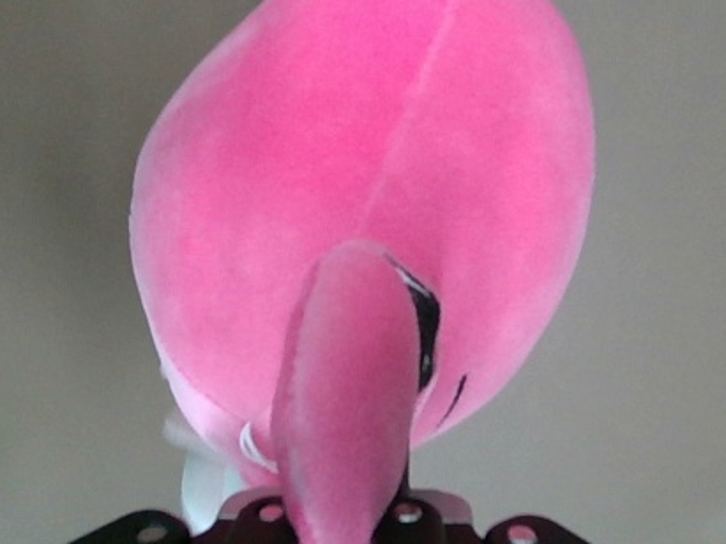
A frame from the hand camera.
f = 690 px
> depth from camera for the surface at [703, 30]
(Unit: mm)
It's roughly 371 mm from the lens.
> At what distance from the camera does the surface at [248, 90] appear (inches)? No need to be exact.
That's 7 in.
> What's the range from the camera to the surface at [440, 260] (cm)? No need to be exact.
Approximately 16 cm.
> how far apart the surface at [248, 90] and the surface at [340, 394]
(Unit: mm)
Close to 82 mm.
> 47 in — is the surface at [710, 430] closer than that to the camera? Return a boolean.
True
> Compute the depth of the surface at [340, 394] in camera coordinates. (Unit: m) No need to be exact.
I'd estimate 0.14 m.
